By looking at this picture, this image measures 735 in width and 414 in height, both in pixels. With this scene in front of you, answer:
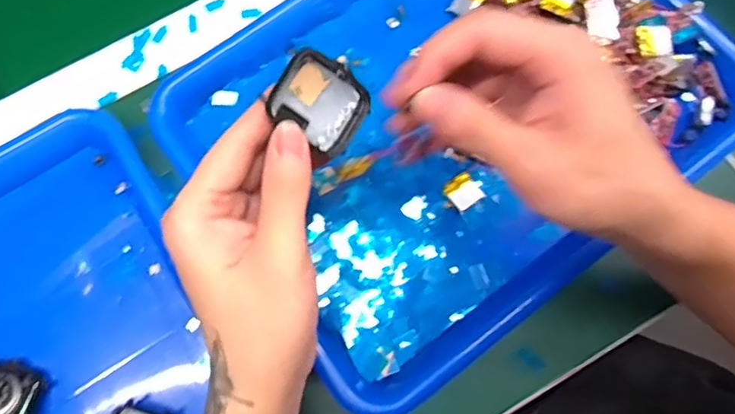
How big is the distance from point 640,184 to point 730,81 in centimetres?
20.1

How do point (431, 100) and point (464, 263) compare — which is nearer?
point (431, 100)

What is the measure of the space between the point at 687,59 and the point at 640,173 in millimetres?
196

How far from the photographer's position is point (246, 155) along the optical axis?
0.822 ft

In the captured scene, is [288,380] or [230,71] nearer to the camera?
[288,380]

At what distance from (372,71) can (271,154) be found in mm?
168

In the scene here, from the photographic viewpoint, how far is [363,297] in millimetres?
359

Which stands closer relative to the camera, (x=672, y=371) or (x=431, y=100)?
(x=431, y=100)

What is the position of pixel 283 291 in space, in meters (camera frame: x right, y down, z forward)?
(-0.035, 0.035, 0.241)

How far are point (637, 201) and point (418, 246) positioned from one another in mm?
149

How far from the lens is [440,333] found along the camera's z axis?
14.16 inches

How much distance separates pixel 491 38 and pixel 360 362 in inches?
7.96

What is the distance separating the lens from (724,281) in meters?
0.295

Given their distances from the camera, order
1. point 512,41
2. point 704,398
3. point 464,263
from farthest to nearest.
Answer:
1. point 704,398
2. point 464,263
3. point 512,41

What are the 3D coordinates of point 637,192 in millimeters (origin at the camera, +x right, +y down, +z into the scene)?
(108, -6, 243)

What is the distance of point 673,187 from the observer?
0.823 feet

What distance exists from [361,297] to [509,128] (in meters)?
0.155

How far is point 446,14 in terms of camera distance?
40.5 centimetres

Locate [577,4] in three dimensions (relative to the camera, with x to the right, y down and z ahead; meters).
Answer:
(0.134, -0.130, 0.378)

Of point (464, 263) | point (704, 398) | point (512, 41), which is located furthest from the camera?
point (704, 398)

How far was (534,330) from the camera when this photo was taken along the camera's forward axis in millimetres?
376

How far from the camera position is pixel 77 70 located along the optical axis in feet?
1.306

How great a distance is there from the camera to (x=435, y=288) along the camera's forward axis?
14.36 inches
